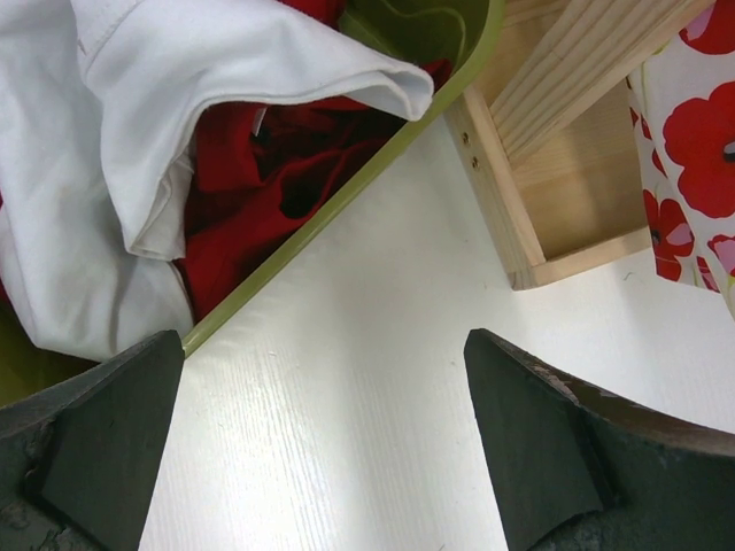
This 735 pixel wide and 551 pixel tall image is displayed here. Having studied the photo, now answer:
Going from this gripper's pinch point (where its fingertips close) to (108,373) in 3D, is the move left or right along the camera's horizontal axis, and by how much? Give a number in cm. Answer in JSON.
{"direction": "left", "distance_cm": 4.2}

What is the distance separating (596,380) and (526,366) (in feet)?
1.171

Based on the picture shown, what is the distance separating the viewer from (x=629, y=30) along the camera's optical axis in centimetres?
23.7

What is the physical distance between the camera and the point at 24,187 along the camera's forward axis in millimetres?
216

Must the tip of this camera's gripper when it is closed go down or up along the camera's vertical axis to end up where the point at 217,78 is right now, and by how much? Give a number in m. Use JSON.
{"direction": "up", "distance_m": 0.091}

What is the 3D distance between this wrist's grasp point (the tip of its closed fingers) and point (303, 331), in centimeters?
26.5

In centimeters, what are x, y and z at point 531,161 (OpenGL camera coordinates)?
(13.9, 9.7, -43.5)

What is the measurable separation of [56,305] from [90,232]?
0.141ft

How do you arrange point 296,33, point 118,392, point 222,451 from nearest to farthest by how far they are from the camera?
point 118,392 < point 296,33 < point 222,451

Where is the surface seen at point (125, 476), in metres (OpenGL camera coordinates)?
(-0.053, -0.044, -0.104)

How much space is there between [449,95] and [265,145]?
10.1 centimetres

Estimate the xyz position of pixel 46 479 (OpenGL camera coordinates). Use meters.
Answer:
(-0.050, -0.032, -0.073)

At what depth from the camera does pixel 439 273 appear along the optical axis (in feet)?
1.391

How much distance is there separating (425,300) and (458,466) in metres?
0.137

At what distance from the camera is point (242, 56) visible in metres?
0.173

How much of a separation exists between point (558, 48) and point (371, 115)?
0.110m

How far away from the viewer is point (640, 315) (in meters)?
0.434

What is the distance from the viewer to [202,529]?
1.265 feet

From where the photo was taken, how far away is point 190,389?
15.60 inches

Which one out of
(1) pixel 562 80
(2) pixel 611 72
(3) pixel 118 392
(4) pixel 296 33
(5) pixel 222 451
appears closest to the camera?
(3) pixel 118 392

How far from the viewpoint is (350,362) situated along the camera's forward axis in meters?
0.410

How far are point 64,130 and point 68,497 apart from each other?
199 mm

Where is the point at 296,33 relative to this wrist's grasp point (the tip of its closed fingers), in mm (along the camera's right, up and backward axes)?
(-10, 101, -18)

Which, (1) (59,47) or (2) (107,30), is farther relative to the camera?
(1) (59,47)

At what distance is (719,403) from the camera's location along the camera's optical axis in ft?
1.414

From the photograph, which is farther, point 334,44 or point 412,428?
point 412,428

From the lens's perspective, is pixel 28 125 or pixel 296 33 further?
pixel 28 125
